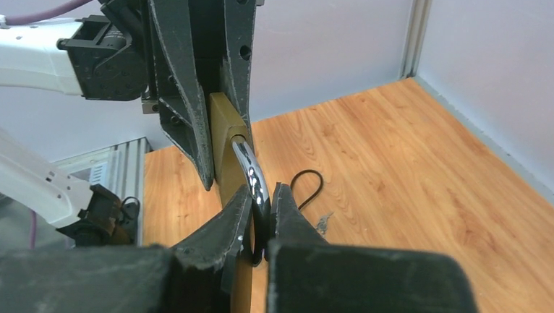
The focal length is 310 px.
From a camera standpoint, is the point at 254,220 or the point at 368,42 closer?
the point at 254,220

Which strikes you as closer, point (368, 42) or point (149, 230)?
point (149, 230)

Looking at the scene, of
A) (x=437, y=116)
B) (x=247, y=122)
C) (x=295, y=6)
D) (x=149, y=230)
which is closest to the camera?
(x=247, y=122)

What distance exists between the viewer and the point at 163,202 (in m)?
0.64

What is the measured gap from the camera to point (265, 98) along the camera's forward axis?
80.1cm

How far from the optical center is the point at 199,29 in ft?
0.63

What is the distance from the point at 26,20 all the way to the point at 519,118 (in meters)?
0.76

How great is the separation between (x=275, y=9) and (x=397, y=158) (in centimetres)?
40.3

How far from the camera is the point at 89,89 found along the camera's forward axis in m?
0.28

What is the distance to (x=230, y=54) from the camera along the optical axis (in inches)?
7.37

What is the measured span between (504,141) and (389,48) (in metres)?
0.35

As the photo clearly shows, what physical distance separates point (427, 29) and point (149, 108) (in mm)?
757

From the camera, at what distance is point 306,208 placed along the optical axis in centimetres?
58.8

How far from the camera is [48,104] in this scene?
2.177ft

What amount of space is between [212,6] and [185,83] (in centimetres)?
5.4

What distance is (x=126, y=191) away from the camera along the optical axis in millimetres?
670

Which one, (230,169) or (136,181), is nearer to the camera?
(230,169)

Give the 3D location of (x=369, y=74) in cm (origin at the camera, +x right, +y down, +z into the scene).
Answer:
(24.9, -22.1, 84.1)

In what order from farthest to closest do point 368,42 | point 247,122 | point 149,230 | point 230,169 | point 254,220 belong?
1. point 368,42
2. point 149,230
3. point 247,122
4. point 230,169
5. point 254,220

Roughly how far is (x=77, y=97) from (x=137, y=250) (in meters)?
0.78

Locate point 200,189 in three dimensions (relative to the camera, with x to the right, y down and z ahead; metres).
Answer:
(-0.161, 0.069, 0.652)

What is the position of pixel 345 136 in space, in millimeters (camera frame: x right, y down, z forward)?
(153, -46, 701)

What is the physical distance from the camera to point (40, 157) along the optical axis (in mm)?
424
